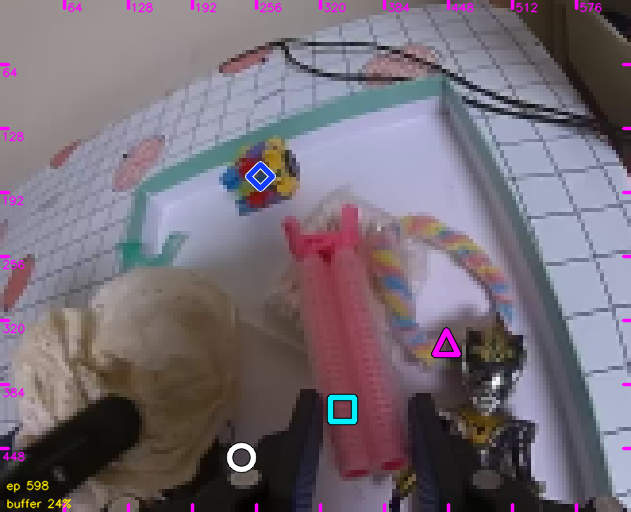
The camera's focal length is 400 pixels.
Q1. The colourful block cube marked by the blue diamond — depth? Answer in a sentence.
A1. Seen from the camera, the colourful block cube marked by the blue diamond lies at a depth of 24 cm.

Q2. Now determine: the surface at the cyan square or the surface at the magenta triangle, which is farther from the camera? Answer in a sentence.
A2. Looking at the surface at the cyan square and the surface at the magenta triangle, the one further back is the surface at the magenta triangle.

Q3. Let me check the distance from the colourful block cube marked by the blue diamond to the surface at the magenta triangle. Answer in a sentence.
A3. A string stretched from the colourful block cube marked by the blue diamond to the surface at the magenta triangle would measure 14 cm.

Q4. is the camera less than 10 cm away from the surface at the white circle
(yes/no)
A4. no

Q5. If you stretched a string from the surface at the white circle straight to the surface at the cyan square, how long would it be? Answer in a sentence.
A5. Taking depth into account, the surface at the white circle and the surface at the cyan square are 11 cm apart.

